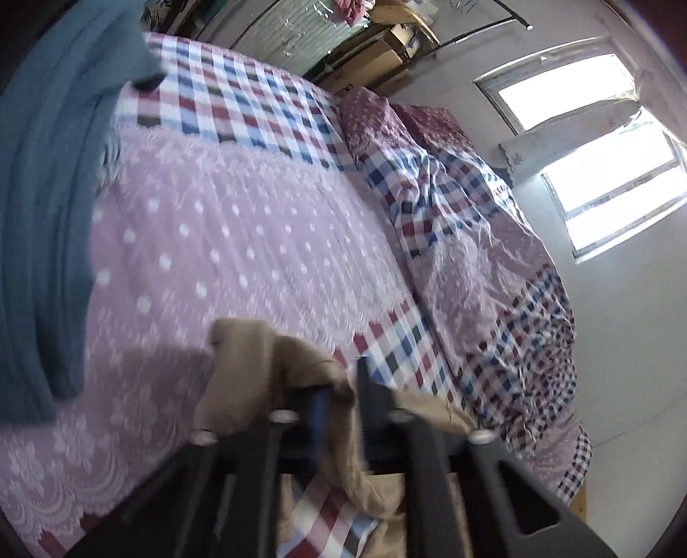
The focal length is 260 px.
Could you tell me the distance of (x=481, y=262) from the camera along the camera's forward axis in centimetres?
56.1

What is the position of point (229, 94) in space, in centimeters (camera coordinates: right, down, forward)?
(-14.5, -27.2, 25.2)

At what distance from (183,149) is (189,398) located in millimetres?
199

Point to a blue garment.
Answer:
[38,215]

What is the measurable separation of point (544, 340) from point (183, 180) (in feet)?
2.761

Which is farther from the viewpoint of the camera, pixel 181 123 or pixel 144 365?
pixel 181 123

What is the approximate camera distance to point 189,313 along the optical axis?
0.139 metres

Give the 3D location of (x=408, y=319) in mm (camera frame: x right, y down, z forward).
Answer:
(108, 33, 399)

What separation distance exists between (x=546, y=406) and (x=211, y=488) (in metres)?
1.010

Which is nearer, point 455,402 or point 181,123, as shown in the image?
point 181,123

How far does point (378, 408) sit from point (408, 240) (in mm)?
415

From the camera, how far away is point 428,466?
0.054 meters

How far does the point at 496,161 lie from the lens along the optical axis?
0.839 meters

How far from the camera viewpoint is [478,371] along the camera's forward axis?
0.499 meters

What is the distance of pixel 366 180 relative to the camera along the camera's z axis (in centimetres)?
45.3

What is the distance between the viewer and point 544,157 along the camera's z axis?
68.0cm

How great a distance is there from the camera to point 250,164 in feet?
0.809

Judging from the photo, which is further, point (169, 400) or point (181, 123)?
point (181, 123)
